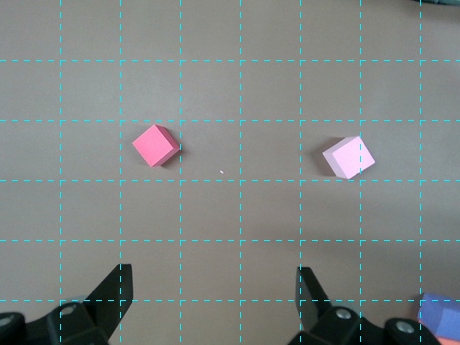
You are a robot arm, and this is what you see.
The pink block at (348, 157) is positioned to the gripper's right.
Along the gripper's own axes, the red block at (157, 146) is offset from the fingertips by 14cm left, 9cm up and 39cm forward.
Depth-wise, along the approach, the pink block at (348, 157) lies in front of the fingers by 36cm.
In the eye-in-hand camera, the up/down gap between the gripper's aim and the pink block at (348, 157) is 6cm up.
